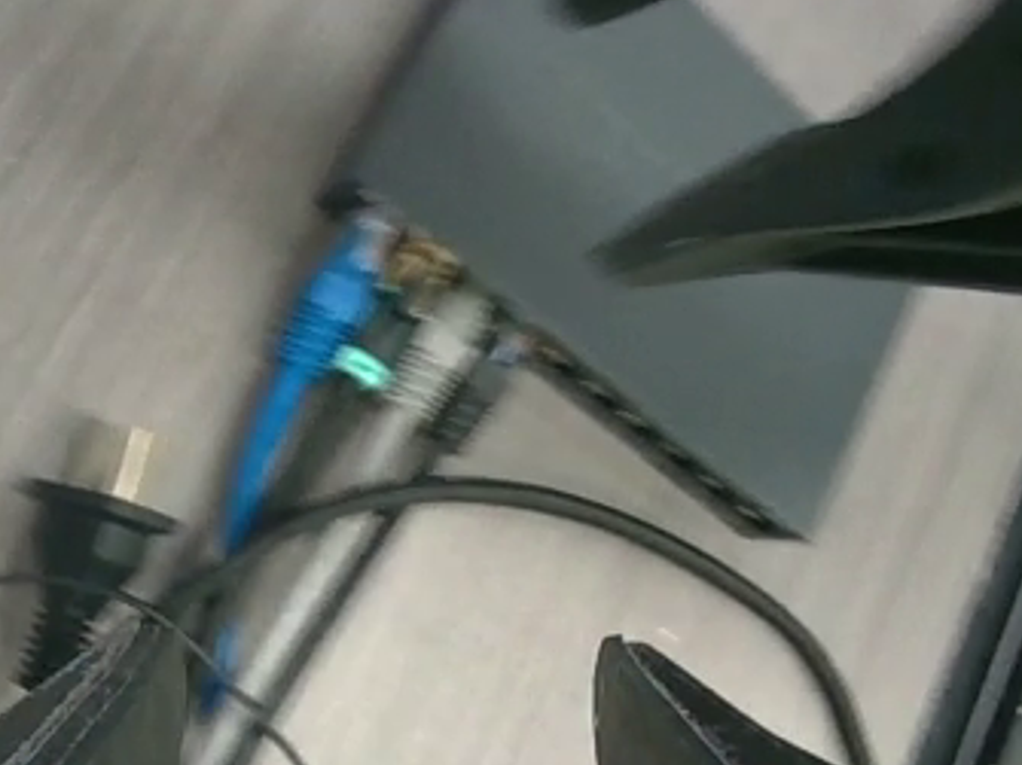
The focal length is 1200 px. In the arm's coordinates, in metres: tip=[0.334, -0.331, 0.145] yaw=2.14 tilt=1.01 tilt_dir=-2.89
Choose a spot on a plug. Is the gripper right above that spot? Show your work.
Plug: pixel (93, 528)
Going straight down, the gripper lands at: (133, 628)
Gap right in the image ≈ -0.014 m
Gap up in the image ≈ 0.021 m
Image right, in the arm's axes = (cos(yaw), sin(yaw)) = (cos(2.14), sin(2.14)) = (-0.539, 0.842)
Image up, in the arm's axes = (-sin(yaw), cos(yaw)) = (-0.842, -0.539)
Move = gap right × image right + gap up × image up = -0.014 × (-0.539, 0.842) + 0.021 × (-0.842, -0.539) = (-0.010, -0.023) m
Target = tip + move = (0.334, -0.331) + (-0.010, -0.023) = (0.324, -0.354) m
Distance to move = √((-0.010)² + (-0.023)²) = 0.025 m
Lined up (within 0.02 m)? 0.025 ≥ 0.02, so no
